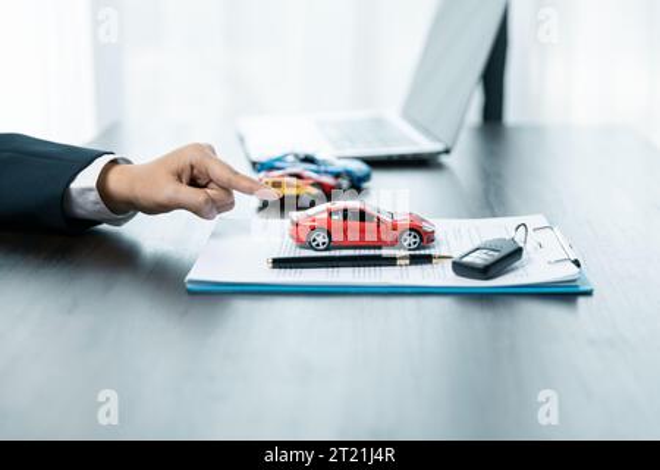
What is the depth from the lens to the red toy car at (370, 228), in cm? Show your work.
Edges: (289, 225), (434, 225)
True span across the line of sight ≈ 14.4 cm
Span in the image = 434 - 289 = 145 px
Focal length ≈ 960 px
Distance = focal length × true span / span in the image = 960 × 14.4 / 145 = 95.3 cm
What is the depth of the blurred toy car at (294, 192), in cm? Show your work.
Edges: (261, 198), (324, 201)
True span across the line of sight ≈ 7.8 cm
Span in the image = √((324 - 261)² + (201 - 198)²) = 63 px
Distance = focal length × true span / span in the image = 960 × 7.8 / 63 = 118.9 cm
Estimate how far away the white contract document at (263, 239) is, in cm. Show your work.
Edges: (195, 259), (577, 257)
True span across the line of sight ≈ 35.9 cm
Span in the image = √((577 - 195)² + (259 - 257)²) = 382 px
Distance = focal length × true span / span in the image = 960 × 35.9 / 382 = 90.2 cm
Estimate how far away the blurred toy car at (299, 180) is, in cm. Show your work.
Edges: (262, 180), (349, 183)
True span across the line of sight ≈ 11.2 cm
Span in the image = √((349 - 262)² + (183 - 180)²) = 87 px
Distance = focal length × true span / span in the image = 960 × 11.2 / 87 = 123.6 cm
